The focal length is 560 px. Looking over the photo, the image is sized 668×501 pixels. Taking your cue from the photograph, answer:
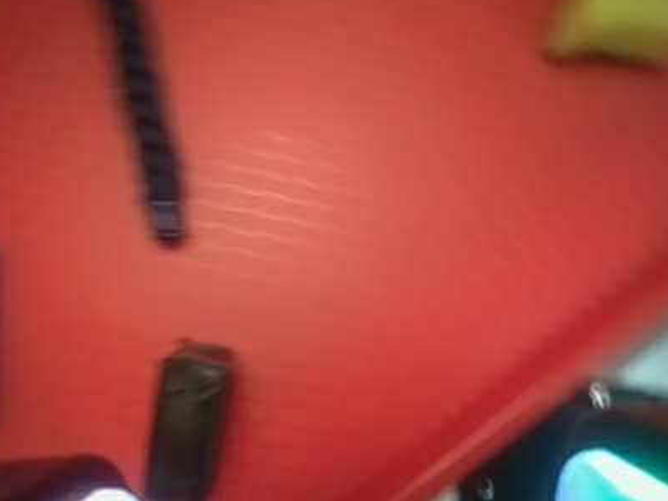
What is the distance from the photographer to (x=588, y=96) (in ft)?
0.842

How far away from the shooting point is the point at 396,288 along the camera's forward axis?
0.771ft

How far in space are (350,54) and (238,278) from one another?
10.9cm

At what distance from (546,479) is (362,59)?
192mm

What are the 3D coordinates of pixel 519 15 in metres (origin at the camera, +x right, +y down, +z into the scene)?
(0.085, -0.109, 0.258)

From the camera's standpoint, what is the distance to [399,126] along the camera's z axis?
0.245 metres

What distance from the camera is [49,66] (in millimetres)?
233

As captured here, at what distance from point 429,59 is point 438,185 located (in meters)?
0.057

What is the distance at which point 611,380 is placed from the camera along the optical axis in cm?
23.4

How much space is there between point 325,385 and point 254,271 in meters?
0.055

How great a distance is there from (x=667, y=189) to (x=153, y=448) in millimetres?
249

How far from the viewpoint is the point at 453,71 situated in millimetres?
251

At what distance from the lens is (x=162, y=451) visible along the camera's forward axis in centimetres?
17.6

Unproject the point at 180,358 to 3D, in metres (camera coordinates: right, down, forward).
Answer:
(-0.051, 0.035, 0.182)

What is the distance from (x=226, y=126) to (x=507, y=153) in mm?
123

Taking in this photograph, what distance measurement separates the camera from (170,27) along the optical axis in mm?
240

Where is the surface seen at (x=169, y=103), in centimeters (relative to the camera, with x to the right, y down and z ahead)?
(-6.8, -6.1, 23.5)

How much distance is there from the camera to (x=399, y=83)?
0.812 feet
